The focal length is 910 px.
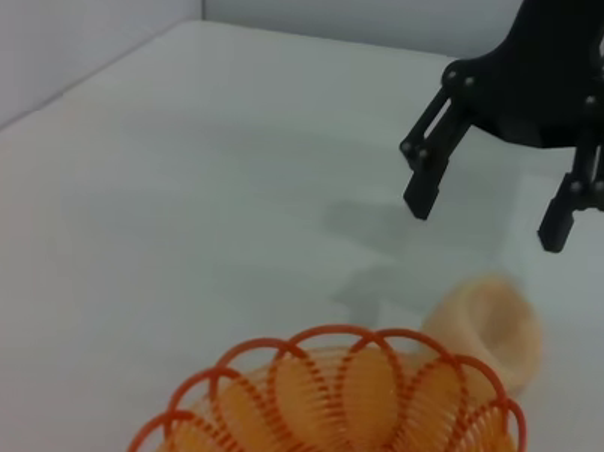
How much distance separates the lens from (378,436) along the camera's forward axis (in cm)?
36.4

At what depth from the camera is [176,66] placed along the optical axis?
82.7 cm

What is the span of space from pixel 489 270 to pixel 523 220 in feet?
0.247

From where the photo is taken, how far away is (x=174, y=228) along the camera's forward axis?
1.845ft

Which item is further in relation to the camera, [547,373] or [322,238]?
[322,238]

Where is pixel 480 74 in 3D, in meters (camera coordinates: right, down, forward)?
(0.084, -0.072, 0.435)

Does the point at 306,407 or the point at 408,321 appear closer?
the point at 306,407

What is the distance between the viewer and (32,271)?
0.509 m

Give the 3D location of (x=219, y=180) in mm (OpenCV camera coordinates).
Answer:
(-56, -31, 627)

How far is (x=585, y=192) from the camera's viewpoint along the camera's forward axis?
1.335 feet

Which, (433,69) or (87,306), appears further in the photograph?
(433,69)

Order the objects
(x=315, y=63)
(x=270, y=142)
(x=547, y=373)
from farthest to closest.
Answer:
1. (x=315, y=63)
2. (x=270, y=142)
3. (x=547, y=373)

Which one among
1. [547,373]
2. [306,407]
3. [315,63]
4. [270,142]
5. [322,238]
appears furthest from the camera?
[315,63]

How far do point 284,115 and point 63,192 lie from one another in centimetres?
21.0

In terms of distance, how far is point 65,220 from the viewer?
1.843 ft

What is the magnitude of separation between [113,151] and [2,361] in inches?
9.81

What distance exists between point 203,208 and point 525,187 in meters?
0.230

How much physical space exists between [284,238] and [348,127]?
0.194m

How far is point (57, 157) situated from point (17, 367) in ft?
0.785

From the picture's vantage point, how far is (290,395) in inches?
14.38

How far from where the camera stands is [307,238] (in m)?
0.561

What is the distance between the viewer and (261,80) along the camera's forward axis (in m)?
0.814

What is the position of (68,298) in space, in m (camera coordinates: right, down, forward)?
(-0.123, 0.039, 0.486)
